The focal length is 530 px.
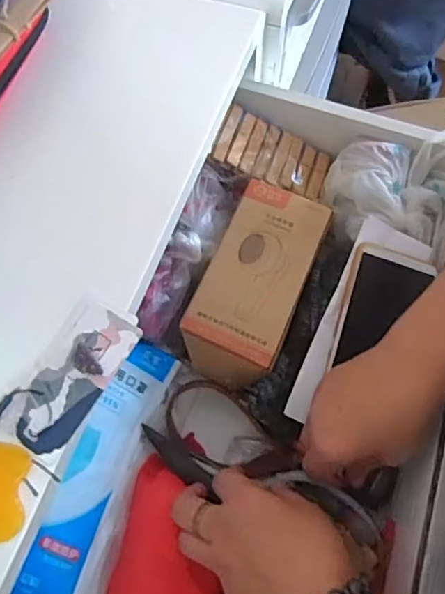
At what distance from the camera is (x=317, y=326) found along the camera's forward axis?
47.5 centimetres

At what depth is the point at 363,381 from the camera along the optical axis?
38.8 cm

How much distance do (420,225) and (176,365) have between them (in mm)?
256

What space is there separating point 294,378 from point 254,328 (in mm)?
55

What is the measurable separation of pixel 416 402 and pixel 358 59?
3.501 feet

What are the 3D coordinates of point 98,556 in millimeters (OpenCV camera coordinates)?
(-95, 192, 441)

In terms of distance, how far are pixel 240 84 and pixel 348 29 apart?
30.24 inches

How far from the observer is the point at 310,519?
0.368 metres

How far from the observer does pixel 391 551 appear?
0.438 m

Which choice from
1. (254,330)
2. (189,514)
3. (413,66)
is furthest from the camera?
(413,66)

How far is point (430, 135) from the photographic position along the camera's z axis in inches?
19.74

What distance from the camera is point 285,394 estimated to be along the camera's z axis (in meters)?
0.474

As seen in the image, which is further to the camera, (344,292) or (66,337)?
(344,292)

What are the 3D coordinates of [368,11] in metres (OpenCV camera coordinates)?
(0.324, -0.633, 1.103)

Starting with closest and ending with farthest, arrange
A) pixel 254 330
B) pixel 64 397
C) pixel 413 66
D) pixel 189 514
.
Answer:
pixel 64 397
pixel 189 514
pixel 254 330
pixel 413 66

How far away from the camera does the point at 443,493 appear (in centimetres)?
38.1

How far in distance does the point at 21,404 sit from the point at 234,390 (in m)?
0.189

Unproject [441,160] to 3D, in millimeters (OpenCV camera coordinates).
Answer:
(212, -133, 504)

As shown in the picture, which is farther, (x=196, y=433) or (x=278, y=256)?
(x=196, y=433)

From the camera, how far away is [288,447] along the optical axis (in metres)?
0.488

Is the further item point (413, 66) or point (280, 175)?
point (413, 66)

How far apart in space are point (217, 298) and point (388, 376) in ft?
0.526

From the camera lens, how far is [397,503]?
17.86 inches
